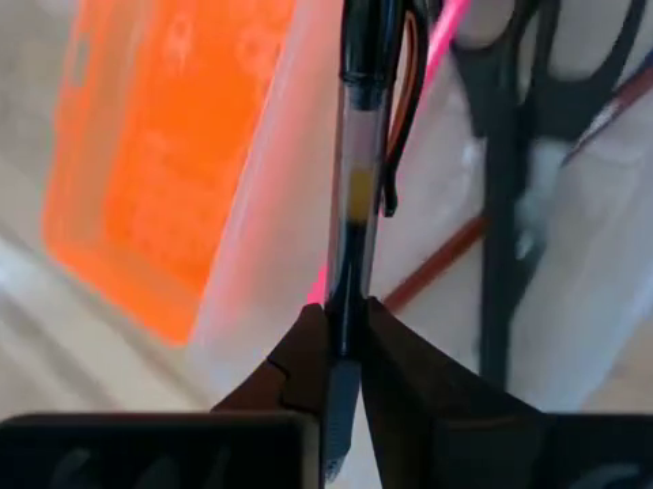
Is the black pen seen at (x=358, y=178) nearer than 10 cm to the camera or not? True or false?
True

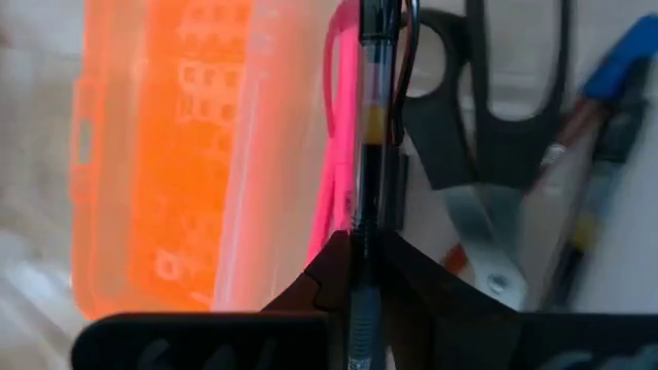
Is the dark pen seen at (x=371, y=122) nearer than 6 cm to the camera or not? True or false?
False

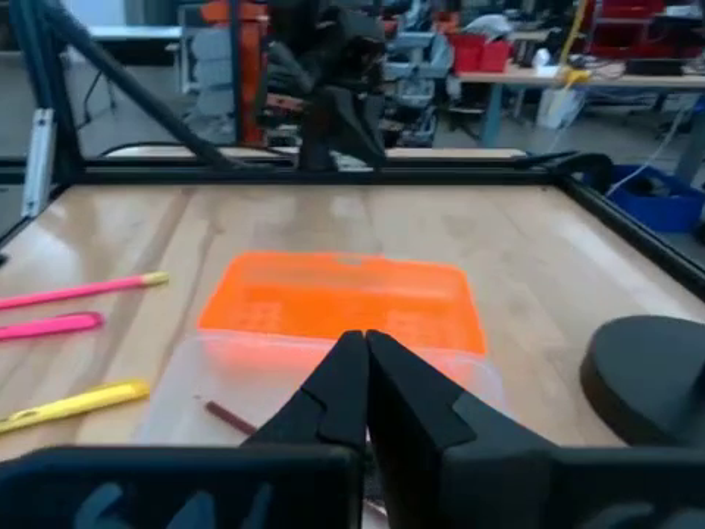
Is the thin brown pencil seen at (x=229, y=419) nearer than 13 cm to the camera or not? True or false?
False

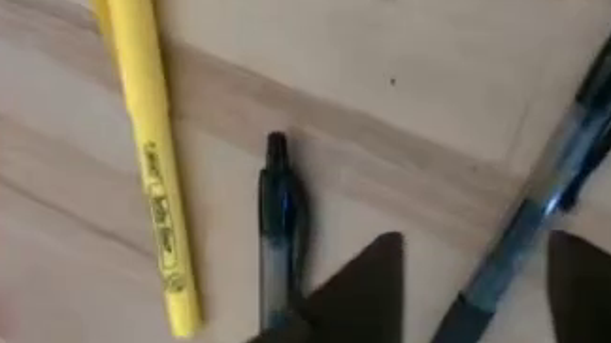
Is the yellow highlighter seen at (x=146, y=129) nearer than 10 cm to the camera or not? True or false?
False

